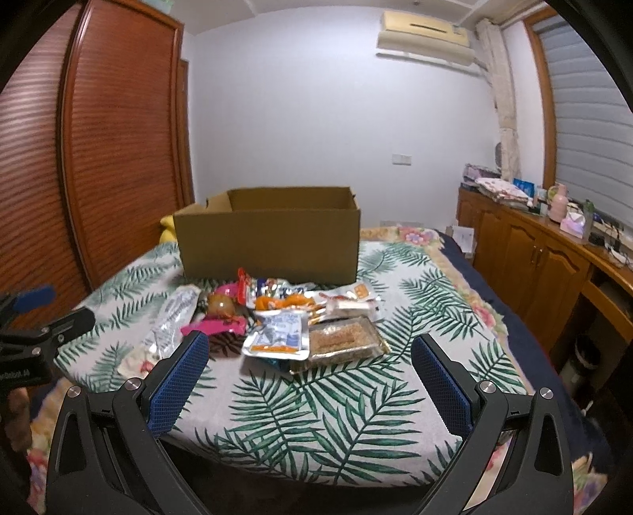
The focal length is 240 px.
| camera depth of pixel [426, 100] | 62.9 inches |
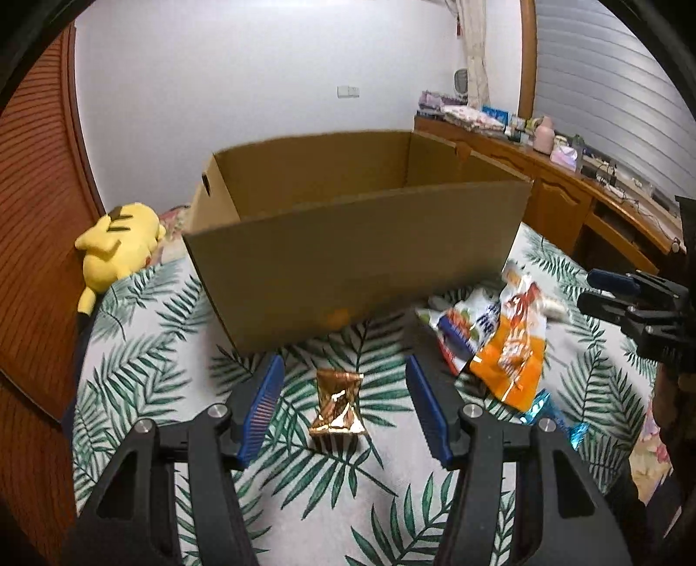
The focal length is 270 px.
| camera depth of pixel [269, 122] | 59.9 inches |
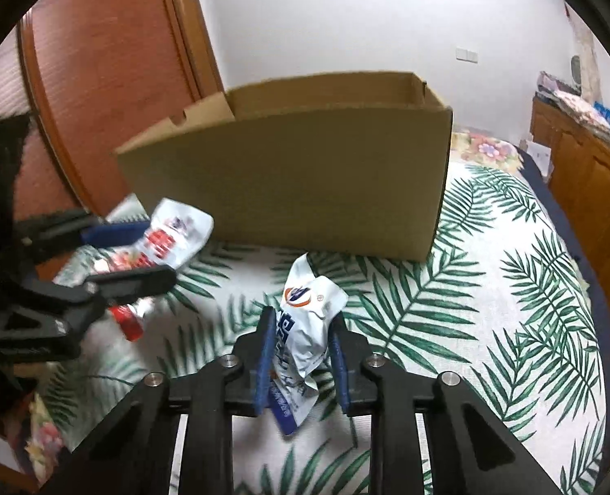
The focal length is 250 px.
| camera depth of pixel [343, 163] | 5.8 inches |
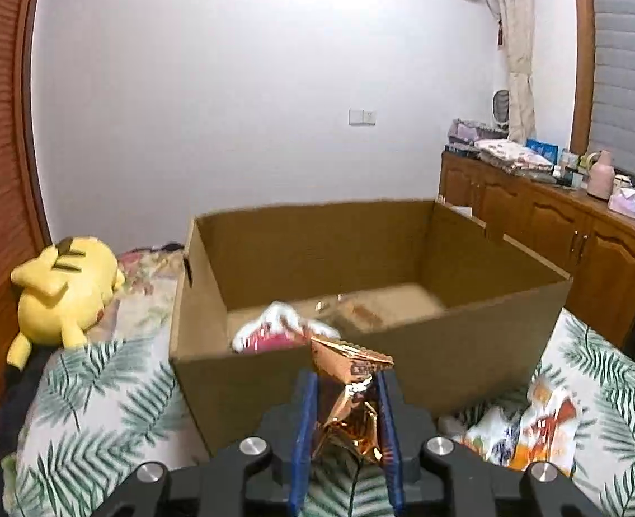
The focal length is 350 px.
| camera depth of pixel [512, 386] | 10.8 inches |
